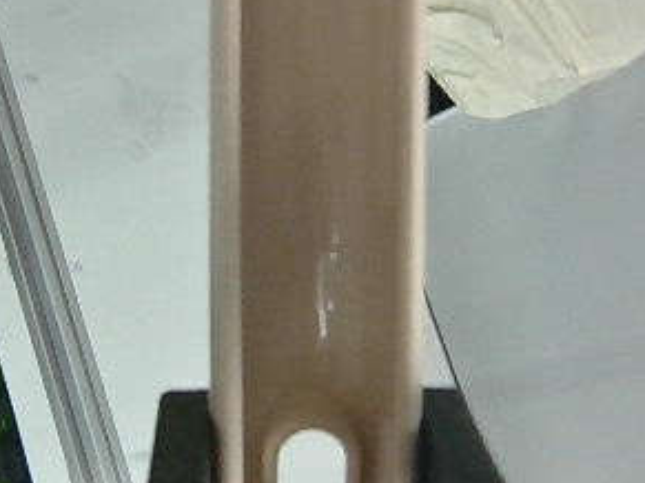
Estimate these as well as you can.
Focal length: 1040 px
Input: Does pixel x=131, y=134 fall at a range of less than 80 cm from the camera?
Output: No.
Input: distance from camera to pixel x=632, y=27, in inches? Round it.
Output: Approx. 65 in.
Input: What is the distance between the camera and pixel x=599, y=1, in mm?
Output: Approx. 1660 mm.
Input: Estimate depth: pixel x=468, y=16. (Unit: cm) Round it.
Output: Approx. 175 cm.
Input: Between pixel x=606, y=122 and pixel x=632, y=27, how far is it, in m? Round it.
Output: Approx. 0.18 m.
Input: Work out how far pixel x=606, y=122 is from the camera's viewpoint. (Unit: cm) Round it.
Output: Approx. 178 cm.
